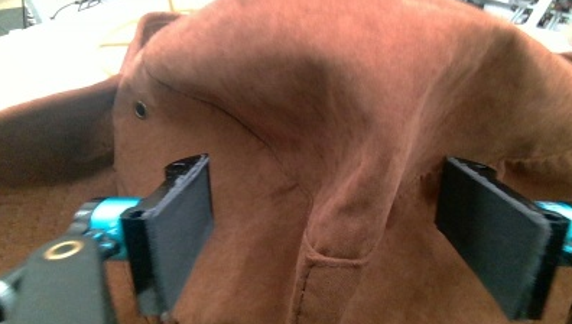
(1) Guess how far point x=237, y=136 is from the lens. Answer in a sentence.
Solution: The camera sees point x=237, y=136 at a depth of 4.4 in.
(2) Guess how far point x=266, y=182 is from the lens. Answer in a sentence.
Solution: The camera sees point x=266, y=182 at a depth of 4.4 in.
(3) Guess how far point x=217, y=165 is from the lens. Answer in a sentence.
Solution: The camera sees point x=217, y=165 at a depth of 4.3 in.
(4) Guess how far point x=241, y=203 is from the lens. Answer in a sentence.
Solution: The camera sees point x=241, y=203 at a depth of 4.3 in.
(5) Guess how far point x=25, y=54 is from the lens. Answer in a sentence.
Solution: The camera sees point x=25, y=54 at a depth of 11.7 in.
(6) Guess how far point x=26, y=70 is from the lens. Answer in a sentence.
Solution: The camera sees point x=26, y=70 at a depth of 10.9 in.
